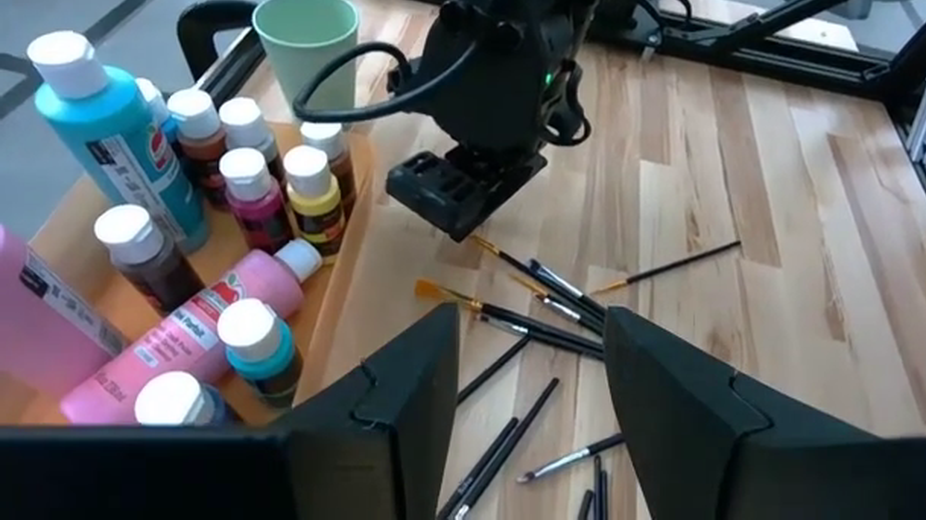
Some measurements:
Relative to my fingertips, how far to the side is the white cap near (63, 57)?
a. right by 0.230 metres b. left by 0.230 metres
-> b
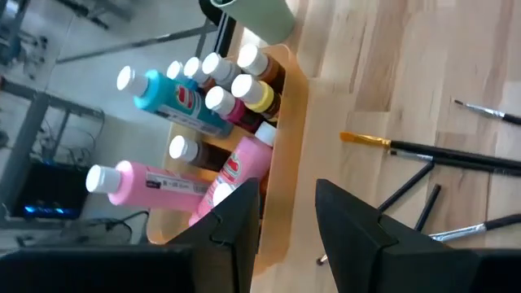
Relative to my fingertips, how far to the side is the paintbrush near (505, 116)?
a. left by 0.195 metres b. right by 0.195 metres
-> b
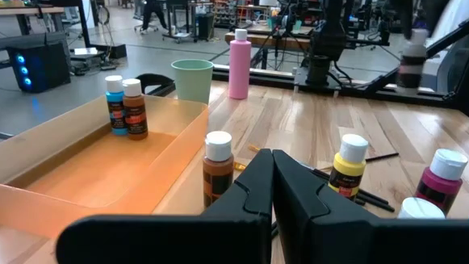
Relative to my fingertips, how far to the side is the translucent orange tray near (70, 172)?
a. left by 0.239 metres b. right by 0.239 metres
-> a
